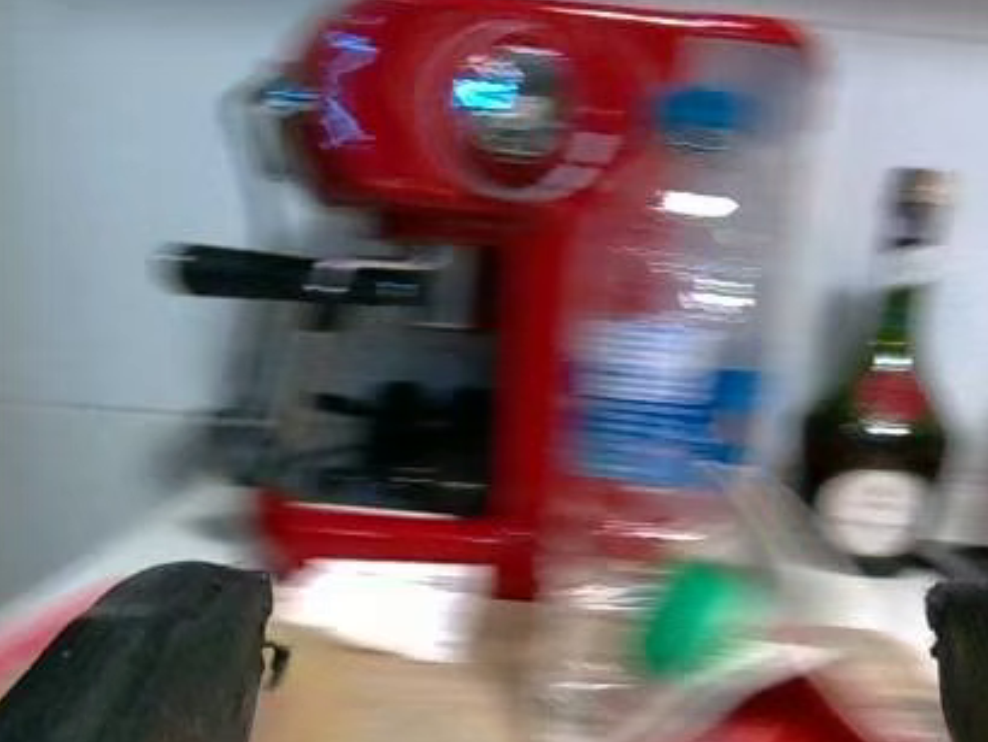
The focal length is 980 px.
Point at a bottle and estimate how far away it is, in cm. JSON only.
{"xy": [875, 437], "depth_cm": 58.7}
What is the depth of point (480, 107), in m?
0.428
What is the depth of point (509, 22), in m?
0.426
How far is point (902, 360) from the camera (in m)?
0.595
